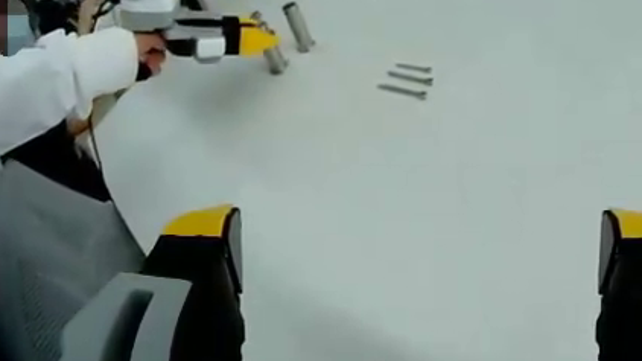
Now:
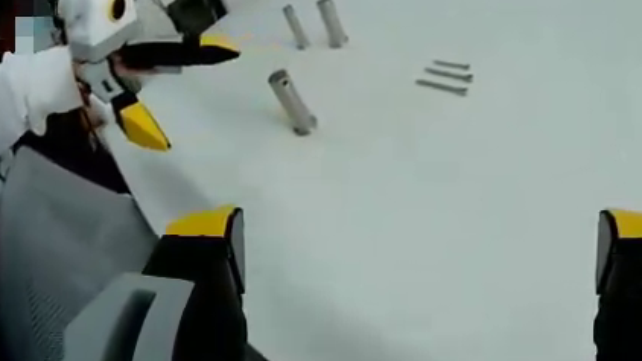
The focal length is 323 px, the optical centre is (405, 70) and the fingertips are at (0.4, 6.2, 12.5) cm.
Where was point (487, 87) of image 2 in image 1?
[451, 90]
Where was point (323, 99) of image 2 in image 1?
[291, 105]
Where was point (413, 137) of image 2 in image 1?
[374, 143]
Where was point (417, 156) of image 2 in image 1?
[378, 161]
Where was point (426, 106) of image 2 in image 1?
[389, 111]
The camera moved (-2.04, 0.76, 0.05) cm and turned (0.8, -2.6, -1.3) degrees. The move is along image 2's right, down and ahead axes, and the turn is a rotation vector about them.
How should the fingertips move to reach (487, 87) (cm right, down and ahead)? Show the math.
In image 1: (451, 90)
Lens distortion: too large to triangulate
Depth by eye ~ 29.6 cm
Right of the camera ~ 7.7 cm
Down from the camera ~ 1.6 cm
From the fingertips = (right, down, depth) - fingertips = (7.7, 1.6, 29.6) - (0.4, 6.2, 12.5) = (7.3, -4.6, 17.1) cm
Would closing now pinch that exact spot? no
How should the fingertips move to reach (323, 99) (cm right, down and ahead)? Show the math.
In image 1: (291, 105)
Lens distortion: too large to triangulate
Depth by eye ~ 33.3 cm
Right of the camera ~ -8.7 cm
Down from the camera ~ 3.1 cm
From the fingertips = (right, down, depth) - fingertips = (-8.7, 3.1, 33.3) - (0.4, 6.2, 12.5) = (-9.1, -3.1, 20.8) cm
Would closing now pinch that exact spot? no
